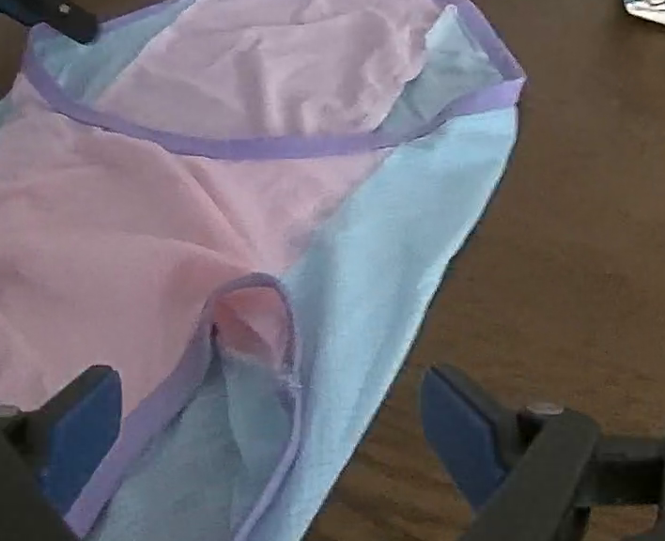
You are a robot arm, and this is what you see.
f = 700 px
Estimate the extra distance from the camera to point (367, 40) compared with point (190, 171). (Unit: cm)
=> roughly 6.9 cm
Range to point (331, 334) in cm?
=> roughly 23.4 cm
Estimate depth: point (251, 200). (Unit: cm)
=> roughly 28.6 cm
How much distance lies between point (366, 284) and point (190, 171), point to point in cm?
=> roughly 10.5 cm
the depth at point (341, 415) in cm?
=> roughly 21.2 cm
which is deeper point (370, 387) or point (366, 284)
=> point (366, 284)
